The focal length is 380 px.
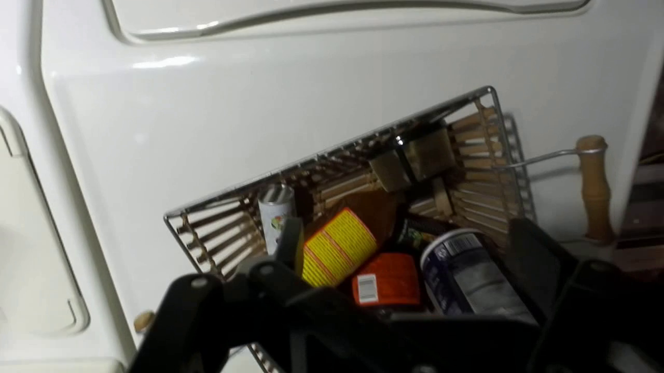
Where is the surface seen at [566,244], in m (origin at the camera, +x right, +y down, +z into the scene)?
(0.313, 0.075, 0.512)

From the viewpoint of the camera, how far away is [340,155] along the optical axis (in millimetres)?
401

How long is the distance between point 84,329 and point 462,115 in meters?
0.574

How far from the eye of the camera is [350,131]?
450 mm

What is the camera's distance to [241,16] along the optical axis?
42.2 cm

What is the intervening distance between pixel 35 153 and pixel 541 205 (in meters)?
0.611

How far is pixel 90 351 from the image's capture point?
0.551 meters

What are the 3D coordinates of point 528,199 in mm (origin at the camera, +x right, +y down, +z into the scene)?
(247, 14, 485)

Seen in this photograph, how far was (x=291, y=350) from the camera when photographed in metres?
0.099

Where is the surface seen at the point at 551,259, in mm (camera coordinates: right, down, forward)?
(72, 24, 127)

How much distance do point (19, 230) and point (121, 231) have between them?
117mm

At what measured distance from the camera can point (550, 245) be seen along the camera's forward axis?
0.432 feet

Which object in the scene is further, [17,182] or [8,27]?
[17,182]

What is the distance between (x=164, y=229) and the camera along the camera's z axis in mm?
477

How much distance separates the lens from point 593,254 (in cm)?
51.9

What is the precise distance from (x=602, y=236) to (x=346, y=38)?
0.419 meters

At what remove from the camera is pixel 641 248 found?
5.041 ft

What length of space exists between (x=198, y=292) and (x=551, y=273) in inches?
4.41

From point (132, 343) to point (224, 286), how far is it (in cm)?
54.7
